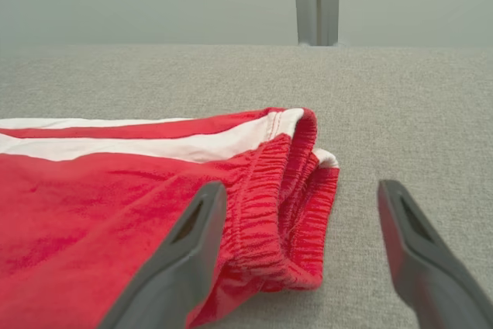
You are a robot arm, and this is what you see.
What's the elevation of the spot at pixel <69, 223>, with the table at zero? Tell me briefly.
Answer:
The spot at pixel <69, 223> is 2.6 cm above the table.
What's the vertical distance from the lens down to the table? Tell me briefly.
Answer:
The lens's height over the table is 17.2 cm.
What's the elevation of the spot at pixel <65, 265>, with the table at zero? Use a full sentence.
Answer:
Measured up from the table, the spot at pixel <65, 265> is at 3.3 cm.
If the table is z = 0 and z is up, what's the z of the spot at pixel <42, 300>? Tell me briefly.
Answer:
The spot at pixel <42, 300> is 3.1 cm above the table.
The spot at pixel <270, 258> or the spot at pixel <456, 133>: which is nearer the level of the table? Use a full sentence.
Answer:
Of the spot at pixel <270, 258> and the spot at pixel <456, 133>, the spot at pixel <456, 133> is lower.
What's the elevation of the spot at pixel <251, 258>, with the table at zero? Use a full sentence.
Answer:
Measured up from the table, the spot at pixel <251, 258> is at 5.1 cm.
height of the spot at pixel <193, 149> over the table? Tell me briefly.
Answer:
The spot at pixel <193, 149> is 4.0 cm above the table.
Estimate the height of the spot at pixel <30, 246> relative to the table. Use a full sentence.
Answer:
Measured up from the table, the spot at pixel <30, 246> is at 2.4 cm.
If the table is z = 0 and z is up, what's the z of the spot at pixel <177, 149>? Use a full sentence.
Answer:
Relative to the table, the height of the spot at pixel <177, 149> is 3.9 cm.
